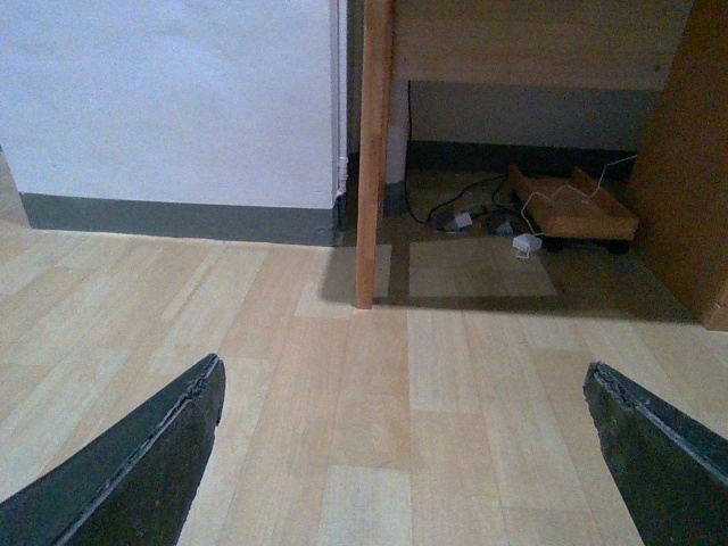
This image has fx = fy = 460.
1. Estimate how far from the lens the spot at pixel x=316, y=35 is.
0.902 m.
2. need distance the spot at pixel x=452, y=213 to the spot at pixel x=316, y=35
0.687 m.
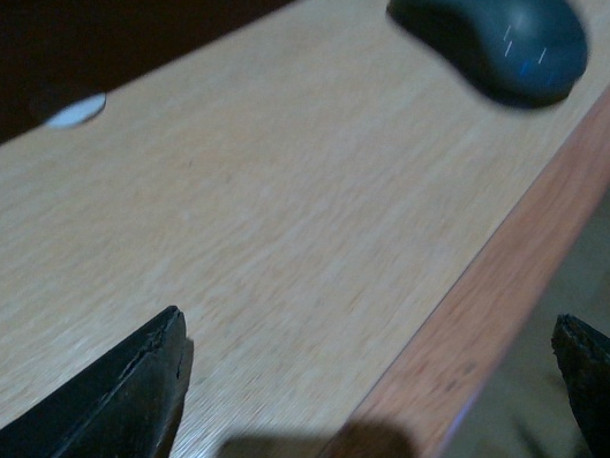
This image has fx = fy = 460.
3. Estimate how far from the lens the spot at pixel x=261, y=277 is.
0.150 m.
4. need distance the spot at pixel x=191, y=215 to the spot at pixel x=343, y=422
0.085 m.
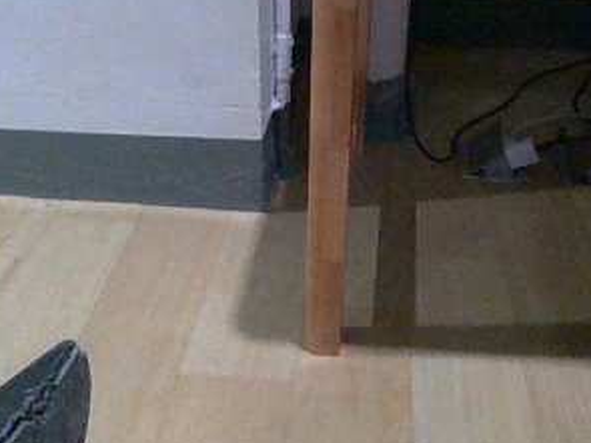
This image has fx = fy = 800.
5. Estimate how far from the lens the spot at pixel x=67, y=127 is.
1.113 m.
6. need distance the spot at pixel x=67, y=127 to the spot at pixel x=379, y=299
0.499 m.
